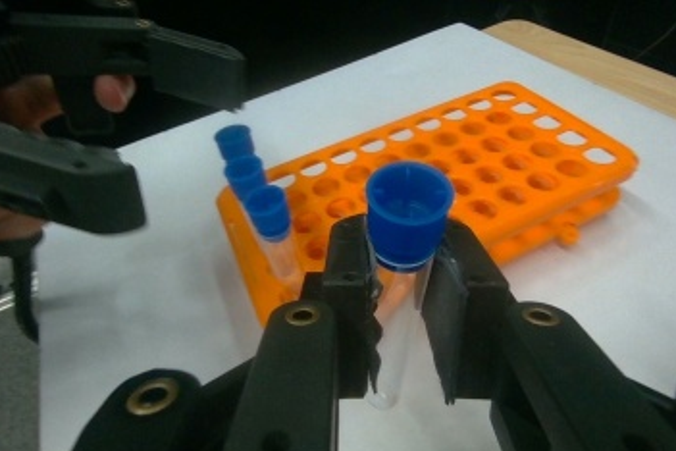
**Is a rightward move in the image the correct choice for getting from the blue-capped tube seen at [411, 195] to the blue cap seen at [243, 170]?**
no

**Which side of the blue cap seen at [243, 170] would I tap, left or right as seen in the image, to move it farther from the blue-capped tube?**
right

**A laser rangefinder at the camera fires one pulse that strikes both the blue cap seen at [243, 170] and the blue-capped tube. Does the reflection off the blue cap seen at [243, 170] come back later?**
yes

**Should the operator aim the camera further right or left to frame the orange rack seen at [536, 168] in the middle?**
right

